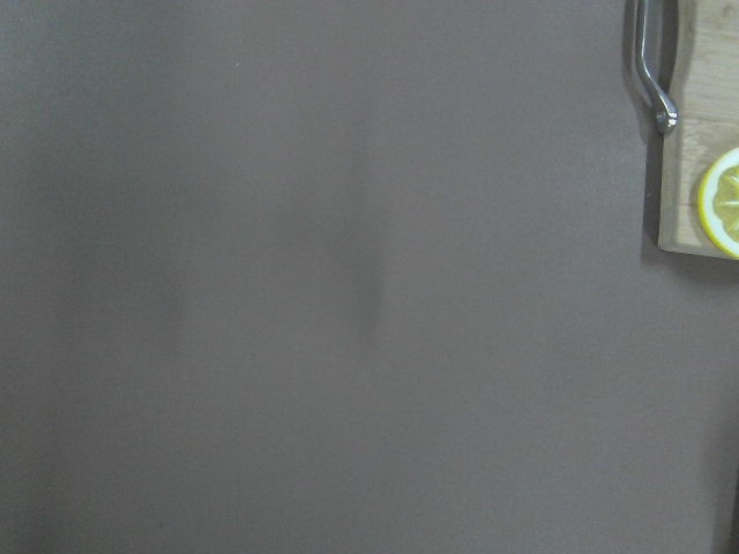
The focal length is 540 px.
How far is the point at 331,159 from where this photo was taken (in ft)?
0.901

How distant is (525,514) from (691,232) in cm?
15.7

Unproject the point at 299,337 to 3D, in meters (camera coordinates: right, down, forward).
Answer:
(-0.035, 0.028, 0.264)

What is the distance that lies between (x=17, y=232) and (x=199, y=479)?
0.498 feet

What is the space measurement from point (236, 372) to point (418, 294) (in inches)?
3.83

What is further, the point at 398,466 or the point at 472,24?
the point at 472,24

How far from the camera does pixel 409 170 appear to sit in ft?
0.903

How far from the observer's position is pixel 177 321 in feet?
0.865

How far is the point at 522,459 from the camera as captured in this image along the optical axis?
260 mm

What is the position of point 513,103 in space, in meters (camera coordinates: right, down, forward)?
(0.075, -0.092, 0.280)

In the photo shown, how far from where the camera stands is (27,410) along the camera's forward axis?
258mm

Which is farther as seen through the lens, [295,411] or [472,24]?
[472,24]

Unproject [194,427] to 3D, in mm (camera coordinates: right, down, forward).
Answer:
(-84, 71, 258)

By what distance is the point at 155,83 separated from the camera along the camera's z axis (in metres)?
0.277

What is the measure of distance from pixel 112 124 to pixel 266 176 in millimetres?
83

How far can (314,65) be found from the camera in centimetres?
28.0

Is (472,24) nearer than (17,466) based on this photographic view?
No

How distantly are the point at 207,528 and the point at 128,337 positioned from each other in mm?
98

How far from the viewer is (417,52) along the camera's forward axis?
28.2 centimetres

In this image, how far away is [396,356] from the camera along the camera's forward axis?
0.868ft

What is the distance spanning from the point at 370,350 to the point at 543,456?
99 mm
